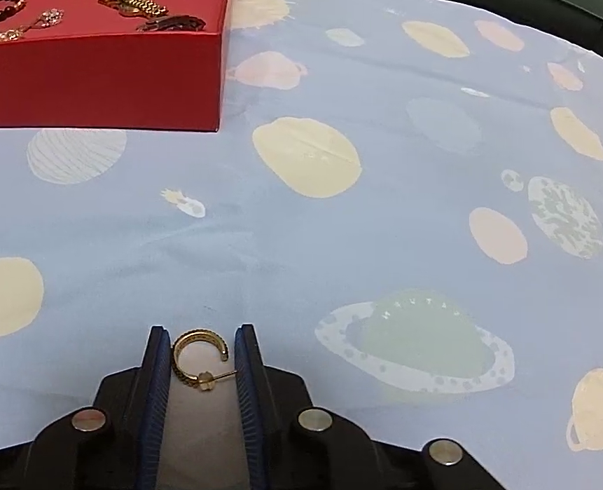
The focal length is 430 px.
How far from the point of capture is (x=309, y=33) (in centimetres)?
24.3

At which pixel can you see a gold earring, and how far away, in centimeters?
(199, 364), 12.3 centimeters

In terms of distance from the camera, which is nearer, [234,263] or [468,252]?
[234,263]

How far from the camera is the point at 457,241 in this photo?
0.168 metres

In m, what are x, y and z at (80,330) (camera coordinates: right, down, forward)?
(-0.068, 0.028, 0.121)

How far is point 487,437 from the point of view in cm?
12.4

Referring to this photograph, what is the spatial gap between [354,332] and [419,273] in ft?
0.119

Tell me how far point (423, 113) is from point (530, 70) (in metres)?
0.143

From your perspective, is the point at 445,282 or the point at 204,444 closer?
the point at 204,444

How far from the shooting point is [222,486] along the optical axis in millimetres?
105

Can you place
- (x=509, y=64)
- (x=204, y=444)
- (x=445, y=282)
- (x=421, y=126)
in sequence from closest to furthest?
(x=204, y=444) → (x=445, y=282) → (x=421, y=126) → (x=509, y=64)

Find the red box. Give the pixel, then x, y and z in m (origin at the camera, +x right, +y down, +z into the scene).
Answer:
(33, 87), at (-0.111, -0.068, 0.149)

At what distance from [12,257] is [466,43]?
31.2 centimetres

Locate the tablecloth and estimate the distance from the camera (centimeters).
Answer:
[341, 248], 15.6 centimeters

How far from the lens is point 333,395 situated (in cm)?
12.6

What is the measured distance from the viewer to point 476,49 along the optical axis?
0.902 feet

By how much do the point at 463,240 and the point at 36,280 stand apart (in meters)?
0.163

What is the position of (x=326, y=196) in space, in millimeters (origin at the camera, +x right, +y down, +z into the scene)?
(10, -19, 169)

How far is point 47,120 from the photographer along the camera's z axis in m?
0.165

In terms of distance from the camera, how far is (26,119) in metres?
0.163
